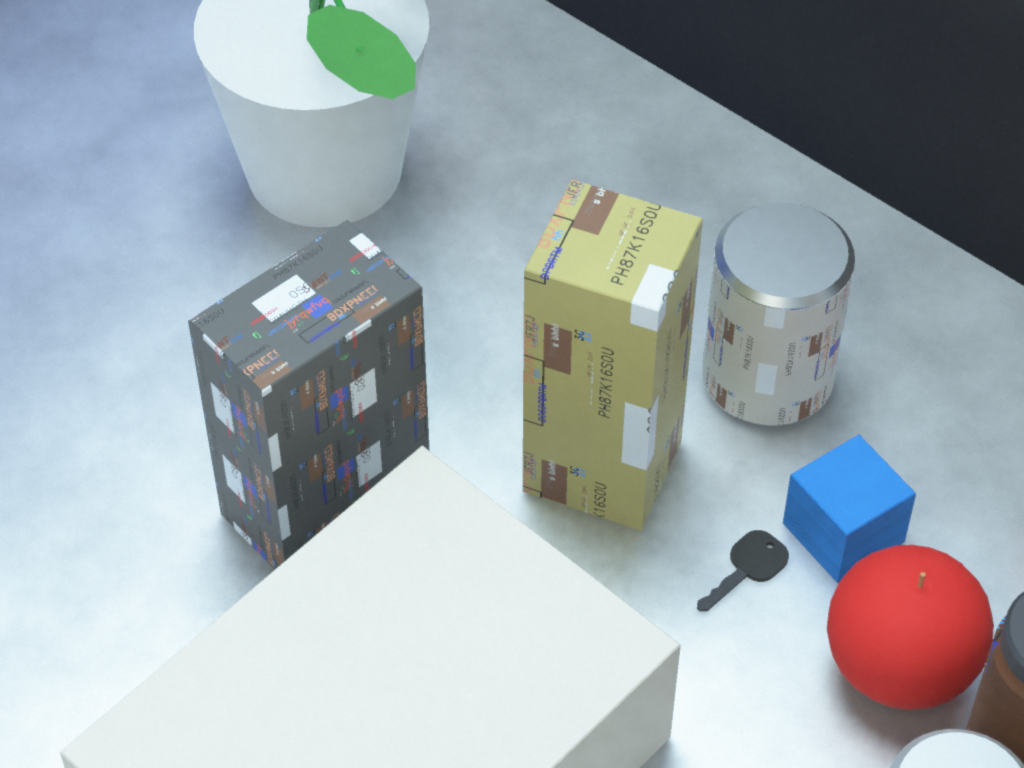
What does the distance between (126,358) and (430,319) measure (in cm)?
17.4

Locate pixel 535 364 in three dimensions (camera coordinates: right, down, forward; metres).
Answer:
(0.012, -0.010, 1.200)

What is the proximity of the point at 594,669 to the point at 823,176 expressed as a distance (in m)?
0.43

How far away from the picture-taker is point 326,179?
1.36 meters

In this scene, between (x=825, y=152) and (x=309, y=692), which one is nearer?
(x=309, y=692)

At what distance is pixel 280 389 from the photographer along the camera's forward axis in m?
1.13

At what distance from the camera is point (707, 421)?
1.32m

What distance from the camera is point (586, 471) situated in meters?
1.25

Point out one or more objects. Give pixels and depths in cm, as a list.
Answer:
- key (749, 564): 126.0 cm
- box (607, 351): 116.8 cm

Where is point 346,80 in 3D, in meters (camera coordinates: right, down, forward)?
(-0.083, -0.153, 1.201)

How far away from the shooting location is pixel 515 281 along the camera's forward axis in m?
1.38

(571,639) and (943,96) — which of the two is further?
(943,96)

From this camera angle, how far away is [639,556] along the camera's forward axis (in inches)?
49.90

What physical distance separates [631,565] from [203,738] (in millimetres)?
273

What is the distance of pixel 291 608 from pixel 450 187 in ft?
1.22

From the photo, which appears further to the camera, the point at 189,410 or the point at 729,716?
the point at 189,410

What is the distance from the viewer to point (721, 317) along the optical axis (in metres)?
1.27

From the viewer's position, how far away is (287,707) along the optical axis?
1.11 meters
